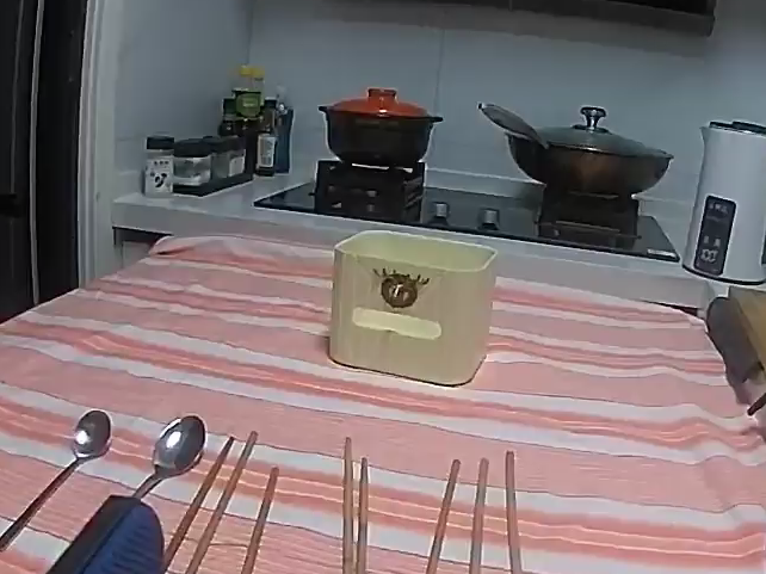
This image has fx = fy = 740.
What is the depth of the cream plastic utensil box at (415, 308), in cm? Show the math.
True size ~ 16.7 cm
Endpoints: (332, 299), (489, 316)
Size in the image = sqrt((489 - 332)**2 + (316 - 299)**2) = 158 px
Depth = focal length * true size / size in the image = 740 * 16.7 / 158 = 78.2 cm
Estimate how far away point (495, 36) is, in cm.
162.7
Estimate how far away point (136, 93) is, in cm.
124.5
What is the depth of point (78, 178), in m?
1.153
